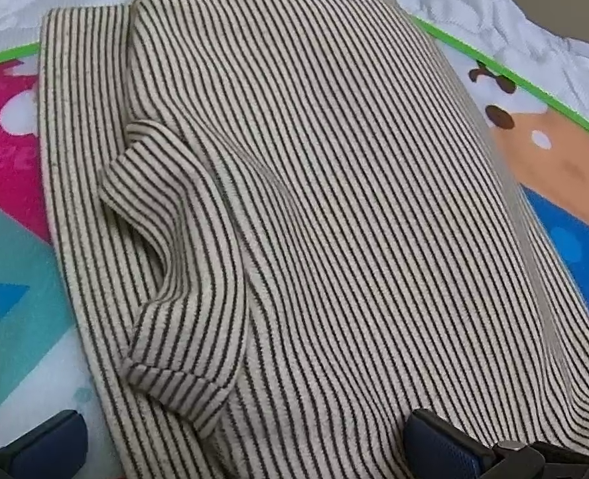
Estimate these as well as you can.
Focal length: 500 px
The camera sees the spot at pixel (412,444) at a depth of 0.132 meters.
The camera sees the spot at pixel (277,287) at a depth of 0.148 meters.
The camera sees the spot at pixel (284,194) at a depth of 0.171 meters.
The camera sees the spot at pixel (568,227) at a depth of 0.255 meters.
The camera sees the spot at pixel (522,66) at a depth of 0.361 meters.
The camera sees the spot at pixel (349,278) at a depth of 0.166 meters.
